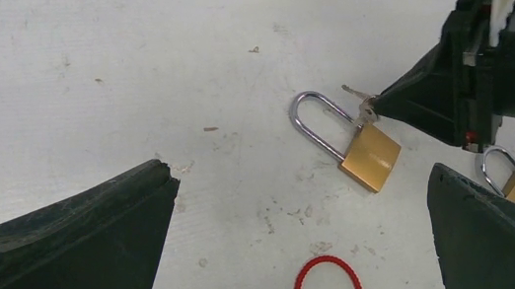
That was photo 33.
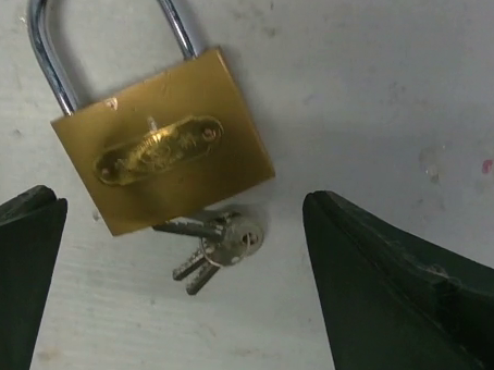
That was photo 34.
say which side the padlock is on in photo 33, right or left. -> right
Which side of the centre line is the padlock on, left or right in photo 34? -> left
